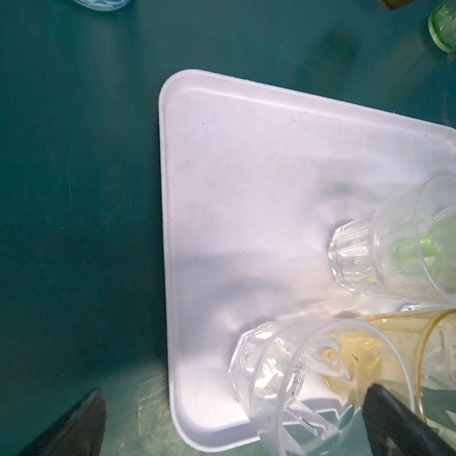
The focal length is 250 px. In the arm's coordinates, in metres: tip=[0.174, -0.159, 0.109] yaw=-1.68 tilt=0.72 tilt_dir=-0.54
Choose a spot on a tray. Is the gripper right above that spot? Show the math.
Tray: at (279, 162)
Going straight down, the gripper lands at: (186, 349)
Offset right in the picture ≈ 0.080 m
Offset up in the picture ≈ 0.147 m
Picture right, in the arm's axes = (cos(yaw), sin(yaw)) = (cos(-1.68), sin(-1.68)) = (-0.109, -0.994)
Picture up, in the arm's axes = (-sin(yaw), cos(yaw)) = (0.994, -0.109)
Move = offset right · picture right + offset up · picture up = 0.080 · (-0.109, -0.994) + 0.147 · (0.994, -0.109) = (0.137, -0.096) m
Target = tip + move = (0.174, -0.159) + (0.137, -0.096) = (0.311, -0.255) m
Length of the move = √(0.137² + (-0.096)²) = 0.167 m
Lined up (within 0.02 m)? 0.167 ≥ 0.02, so no
